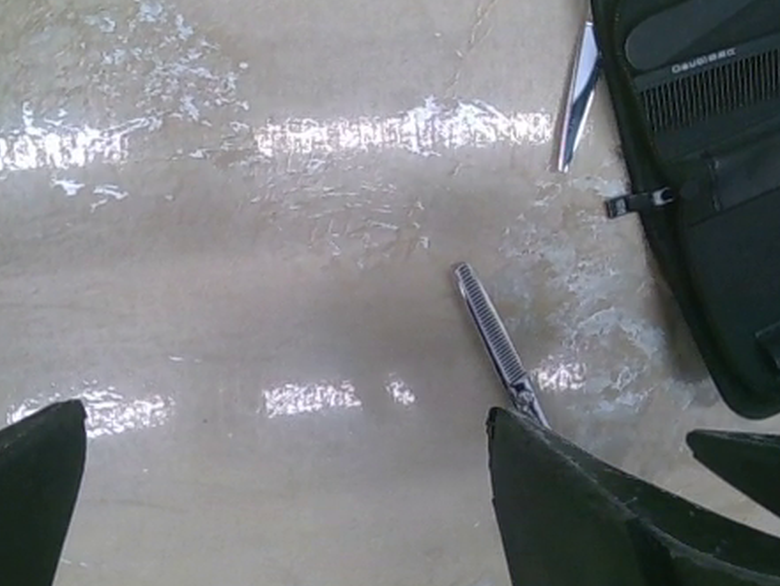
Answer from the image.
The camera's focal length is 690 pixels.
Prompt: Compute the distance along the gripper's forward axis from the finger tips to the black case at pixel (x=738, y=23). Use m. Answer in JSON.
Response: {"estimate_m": 0.201}

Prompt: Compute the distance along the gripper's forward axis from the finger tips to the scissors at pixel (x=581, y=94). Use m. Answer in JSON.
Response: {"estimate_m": 0.188}

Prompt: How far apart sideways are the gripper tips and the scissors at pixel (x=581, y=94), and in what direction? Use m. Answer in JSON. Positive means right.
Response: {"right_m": 0.123}

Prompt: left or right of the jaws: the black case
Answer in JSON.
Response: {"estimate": "right"}

